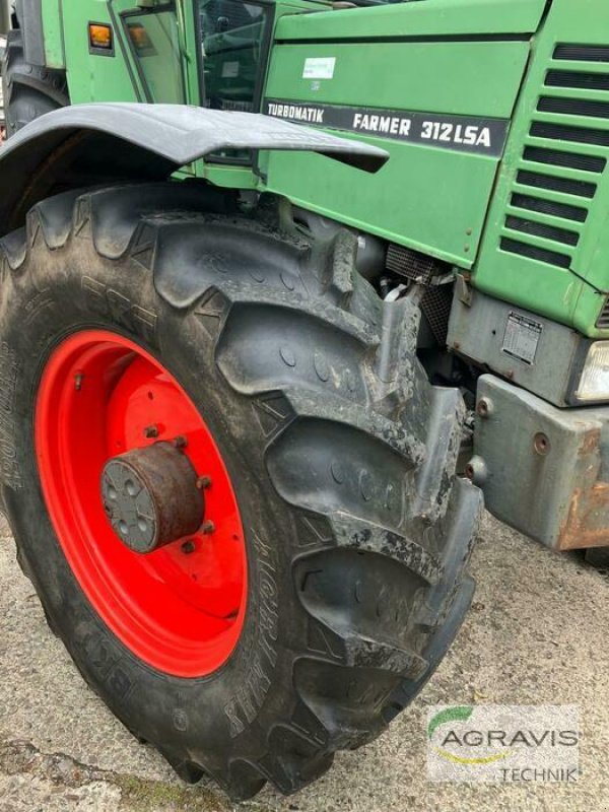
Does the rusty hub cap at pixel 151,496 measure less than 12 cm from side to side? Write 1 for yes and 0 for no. 0
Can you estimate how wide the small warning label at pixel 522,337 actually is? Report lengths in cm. ~10.8 cm.
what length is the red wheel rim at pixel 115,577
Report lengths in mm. ~783 mm.
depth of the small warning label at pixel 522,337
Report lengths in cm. ~241.2 cm.
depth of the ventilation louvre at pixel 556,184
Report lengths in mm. ~2297 mm.
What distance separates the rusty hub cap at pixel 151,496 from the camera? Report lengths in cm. ~219.4 cm.
